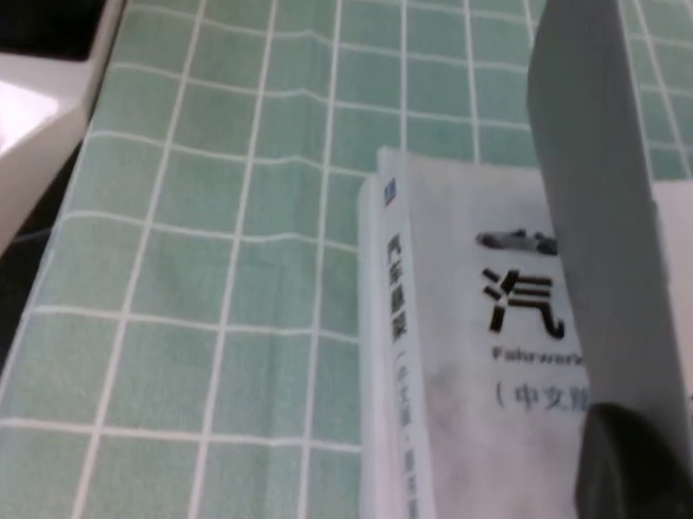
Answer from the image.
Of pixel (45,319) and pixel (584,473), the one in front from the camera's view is pixel (584,473).
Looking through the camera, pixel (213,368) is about 292 millimetres away.
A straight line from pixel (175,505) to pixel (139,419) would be 36 millimetres long.
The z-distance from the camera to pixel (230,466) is 272 millimetres.
